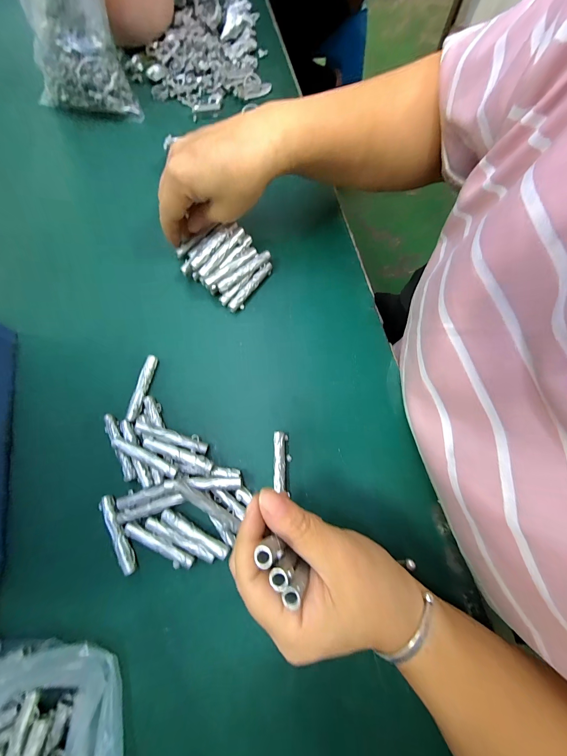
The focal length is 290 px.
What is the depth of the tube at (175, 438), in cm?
24.8
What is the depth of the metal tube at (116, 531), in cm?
23.2
